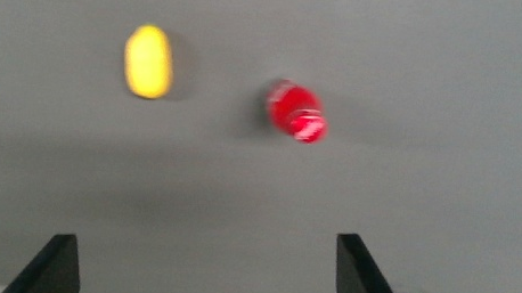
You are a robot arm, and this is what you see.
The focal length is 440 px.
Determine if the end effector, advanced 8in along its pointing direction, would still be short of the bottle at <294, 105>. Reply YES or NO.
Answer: YES
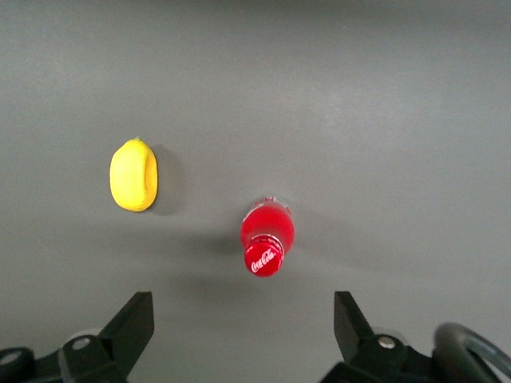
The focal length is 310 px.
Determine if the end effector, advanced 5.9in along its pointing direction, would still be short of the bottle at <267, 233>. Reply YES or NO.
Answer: NO
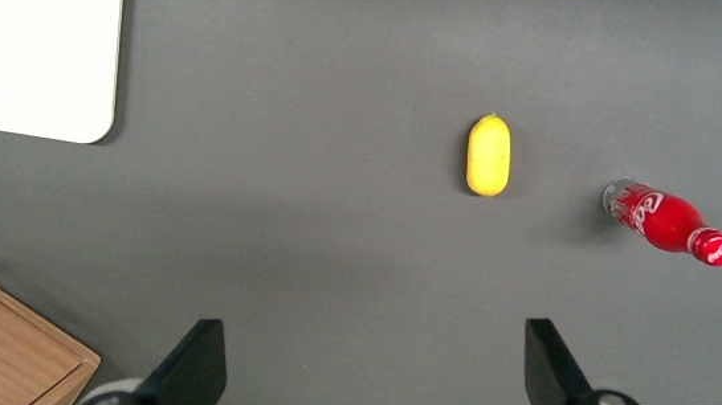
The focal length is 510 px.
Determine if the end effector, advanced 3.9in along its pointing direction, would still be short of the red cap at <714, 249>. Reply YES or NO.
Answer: YES
